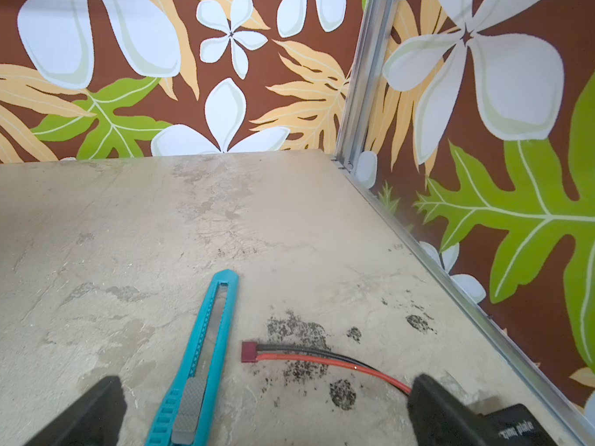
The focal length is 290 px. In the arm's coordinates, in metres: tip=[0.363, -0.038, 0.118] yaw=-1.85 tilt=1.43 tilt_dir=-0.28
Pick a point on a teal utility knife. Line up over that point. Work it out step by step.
Teal utility knife: pixel (180, 430)
Going straight down, the gripper lands: below the picture
Gap right in the picture: about -0.044 m
Gap up in the picture: about 0.025 m
Picture right, in the arm's axes = (cos(yaw), sin(yaw)) = (cos(-1.85), sin(-1.85)) = (-0.276, -0.961)
Picture up, in the arm's axes = (-sin(yaw), cos(yaw)) = (0.961, -0.276)
Move = gap right * picture right + gap up * picture up = -0.044 * (-0.276, -0.961) + 0.025 * (0.961, -0.276) = (0.036, 0.035) m
Target = tip + move = (0.363, -0.038) + (0.036, 0.035) = (0.399, -0.003) m
Length of the move = sqrt(0.036^2 + 0.035^2) = 0.050 m
Lined up already (within 0.02 m)? 0.050 >= 0.02, so no
